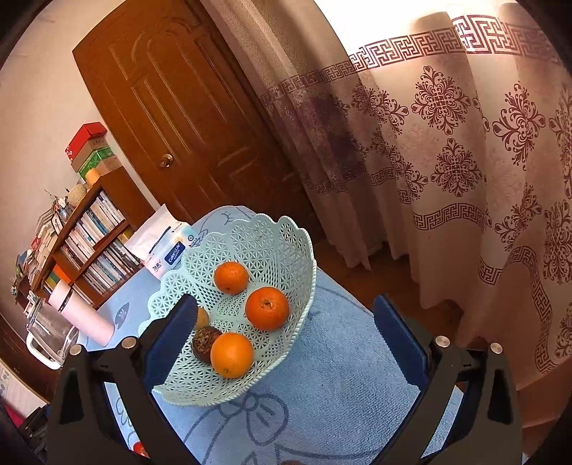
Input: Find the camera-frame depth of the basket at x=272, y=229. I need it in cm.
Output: 24 centimetres
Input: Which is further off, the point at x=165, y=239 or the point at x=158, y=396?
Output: the point at x=165, y=239
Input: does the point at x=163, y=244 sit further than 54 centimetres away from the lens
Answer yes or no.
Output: no
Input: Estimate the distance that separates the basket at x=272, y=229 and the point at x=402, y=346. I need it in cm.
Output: 19 centimetres
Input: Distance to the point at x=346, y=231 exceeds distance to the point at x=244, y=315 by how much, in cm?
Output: 70 centimetres
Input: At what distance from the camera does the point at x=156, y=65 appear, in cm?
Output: 75 centimetres
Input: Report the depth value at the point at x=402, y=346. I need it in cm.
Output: 7 centimetres
